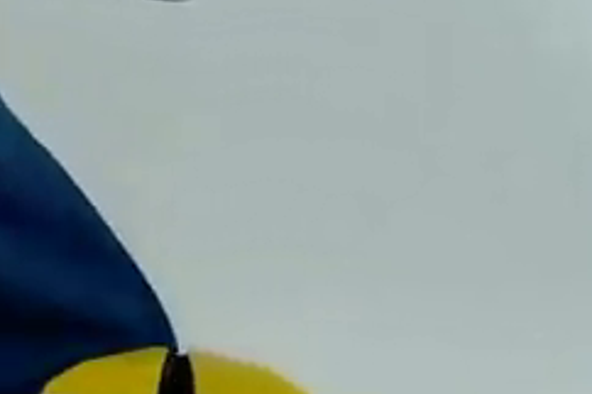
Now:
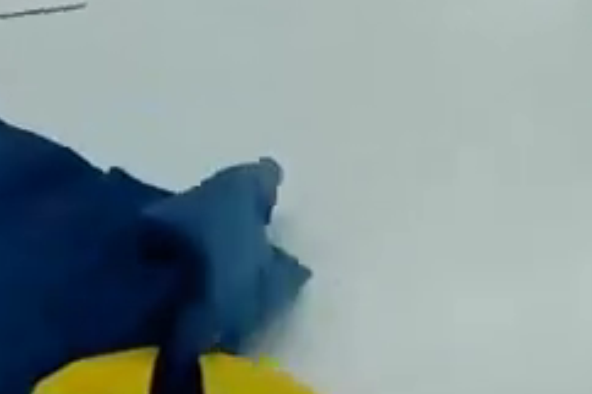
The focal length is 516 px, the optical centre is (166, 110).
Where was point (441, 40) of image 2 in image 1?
[579, 175]
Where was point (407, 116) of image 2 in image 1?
[534, 274]
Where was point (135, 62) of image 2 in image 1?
[227, 99]
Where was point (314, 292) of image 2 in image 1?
out of view
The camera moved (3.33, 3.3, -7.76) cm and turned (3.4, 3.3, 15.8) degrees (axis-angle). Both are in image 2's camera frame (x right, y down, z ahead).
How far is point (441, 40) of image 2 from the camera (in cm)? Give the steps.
Match in image 1: (579, 175)
Lens distortion: too large to triangulate
Estimated depth ≈ 30.0 cm
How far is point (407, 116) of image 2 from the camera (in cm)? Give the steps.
Match in image 1: (534, 274)
Lens distortion: too large to triangulate
Estimated depth ≈ 25.6 cm
